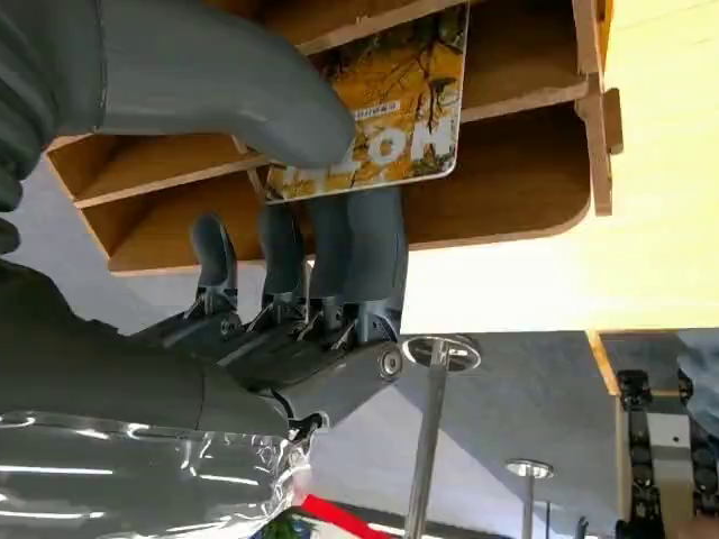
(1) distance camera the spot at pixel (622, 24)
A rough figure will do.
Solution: Approximately 205mm.
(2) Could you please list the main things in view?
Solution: In view are a grey robotic hand, a yellow-orange printed card or cover, a wooden shelf unit, a pale tabletop, metal poles with round ends, and clear plastic wrapping.
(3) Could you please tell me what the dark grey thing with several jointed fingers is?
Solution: It is a robotic hand.
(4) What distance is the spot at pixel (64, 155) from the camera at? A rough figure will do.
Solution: Approximately 200mm.
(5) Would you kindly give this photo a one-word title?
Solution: Grasping
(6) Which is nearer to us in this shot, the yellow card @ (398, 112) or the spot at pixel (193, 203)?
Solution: The yellow card @ (398, 112).
